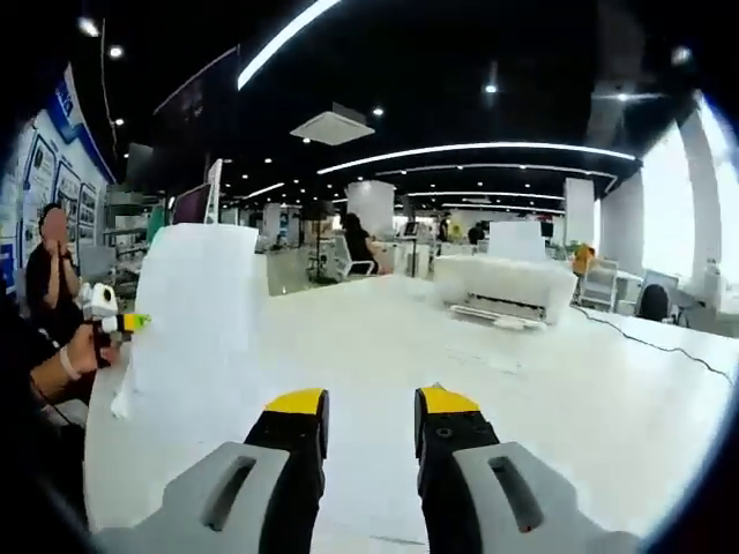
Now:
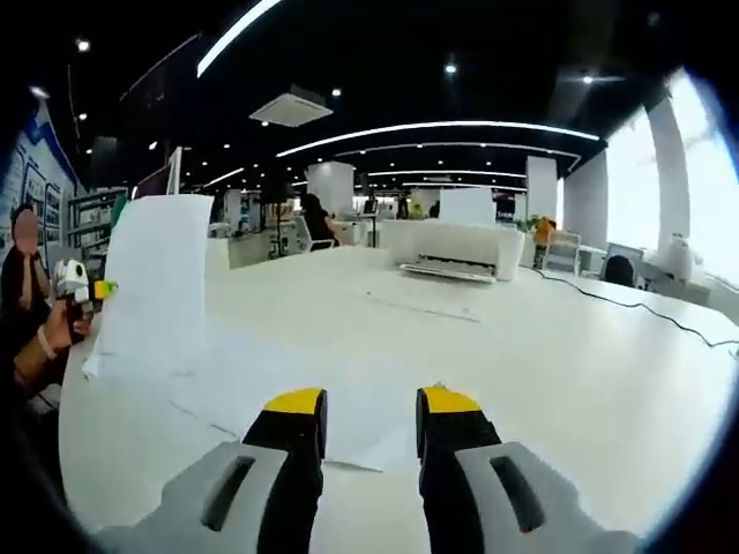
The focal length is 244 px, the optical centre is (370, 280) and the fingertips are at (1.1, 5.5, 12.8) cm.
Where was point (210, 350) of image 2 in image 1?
[242, 387]
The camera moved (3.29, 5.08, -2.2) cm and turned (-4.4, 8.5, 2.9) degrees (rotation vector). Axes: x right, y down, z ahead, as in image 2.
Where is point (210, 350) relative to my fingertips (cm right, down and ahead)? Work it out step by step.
Match in image 1: (242, 387)
Lens distortion: too large to triangulate
Depth ≈ 26.5 cm
Right of the camera ≈ -21.4 cm
Down from the camera ≈ 9.4 cm
Offset = (right, down, depth) - fingertips = (-21.4, 9.4, 26.5) - (1.1, 5.5, 12.8) = (-22.5, 3.9, 13.7) cm
Would closing now pinch that exact spot? no
